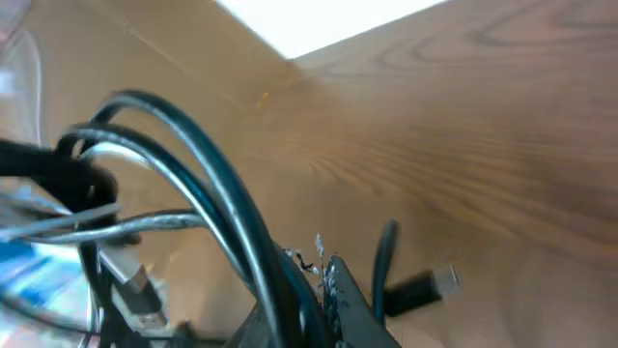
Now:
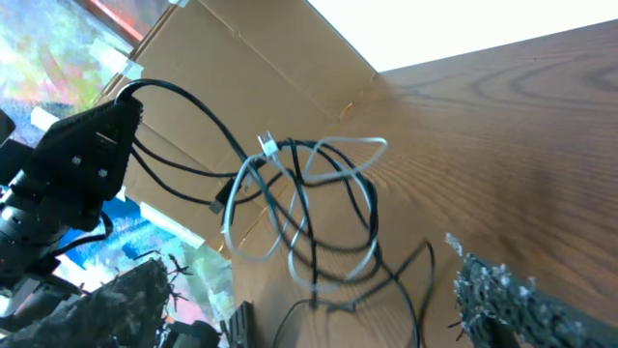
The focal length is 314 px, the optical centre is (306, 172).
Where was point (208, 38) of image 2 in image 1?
[90, 35]
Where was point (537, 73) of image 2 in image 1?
[431, 39]
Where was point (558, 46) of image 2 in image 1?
[445, 13]
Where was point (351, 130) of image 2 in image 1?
[269, 120]
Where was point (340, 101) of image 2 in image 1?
[255, 92]
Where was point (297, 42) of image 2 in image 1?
[199, 33]
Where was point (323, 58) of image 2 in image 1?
[230, 49]
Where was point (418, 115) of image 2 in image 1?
[332, 94]
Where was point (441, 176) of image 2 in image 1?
[361, 150]
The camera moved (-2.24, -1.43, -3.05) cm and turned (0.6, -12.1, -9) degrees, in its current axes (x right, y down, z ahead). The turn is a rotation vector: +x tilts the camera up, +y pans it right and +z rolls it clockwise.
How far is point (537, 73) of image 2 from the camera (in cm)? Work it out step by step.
In image 1: (431, 39)
Lens distortion: small
Without the rotation = (431, 39) rotated by (-0.6, 12.1, 9) degrees = (538, 56)
Shift in y = 56 - 73 = -17 px
Pixels from centre = 56 - 172 = -116 px
Depth = (focal length * move down - pixels from centre * move ahead) / shift = (314 * (-1.43) - (-116) * (-3.05)) / (-17) = (-449.02 - 353.8) / (-17) = -802.82 / (-17) = 47.2 cm
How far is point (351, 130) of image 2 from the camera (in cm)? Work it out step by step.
In image 1: (269, 120)
Lens distortion: small
Without the rotation = (269, 120) rotated by (-0.6, 12.1, 9) degrees = (344, 123)
Shift in x = 344 - 351 = -7 px, too small to triangulate
Depth by eye ~ 91.9 cm
